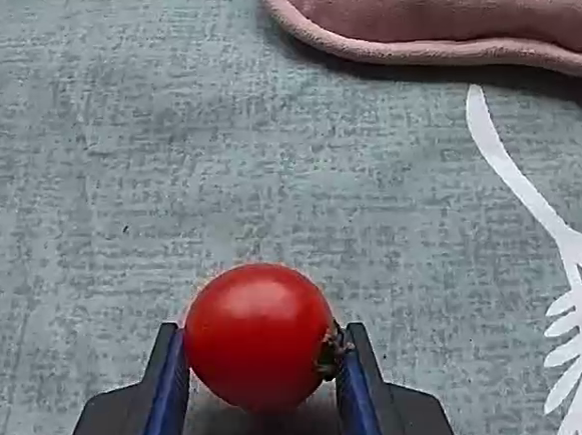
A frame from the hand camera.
the red tomato aperture needed	2.9 cm.
